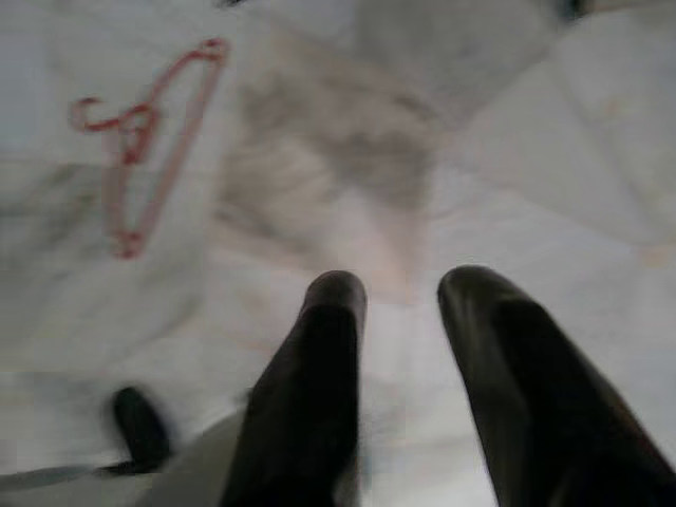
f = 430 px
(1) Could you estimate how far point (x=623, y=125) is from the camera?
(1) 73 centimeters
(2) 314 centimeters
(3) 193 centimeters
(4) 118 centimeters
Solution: (1) 73 centimeters
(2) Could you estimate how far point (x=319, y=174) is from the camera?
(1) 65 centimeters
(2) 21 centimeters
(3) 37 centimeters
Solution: (1) 65 centimeters
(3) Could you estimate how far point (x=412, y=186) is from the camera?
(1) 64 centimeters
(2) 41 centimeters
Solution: (1) 64 centimeters
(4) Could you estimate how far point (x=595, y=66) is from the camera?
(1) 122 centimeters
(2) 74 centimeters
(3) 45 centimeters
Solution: (2) 74 centimeters
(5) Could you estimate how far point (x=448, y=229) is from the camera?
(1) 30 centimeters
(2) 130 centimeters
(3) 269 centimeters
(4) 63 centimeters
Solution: (4) 63 centimeters
